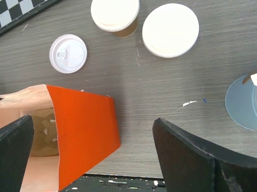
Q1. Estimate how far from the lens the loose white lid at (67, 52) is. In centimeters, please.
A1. It's 48.1 centimeters away.

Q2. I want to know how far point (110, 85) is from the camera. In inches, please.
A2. Around 18.4 inches.

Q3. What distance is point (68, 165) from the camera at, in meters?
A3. Point (68, 165) sits about 0.219 meters away.

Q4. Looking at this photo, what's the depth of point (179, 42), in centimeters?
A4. The camera is 34.8 centimeters from point (179, 42).

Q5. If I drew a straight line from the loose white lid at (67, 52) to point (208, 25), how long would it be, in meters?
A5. ~0.306 meters

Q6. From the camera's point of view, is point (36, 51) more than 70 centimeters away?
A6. No

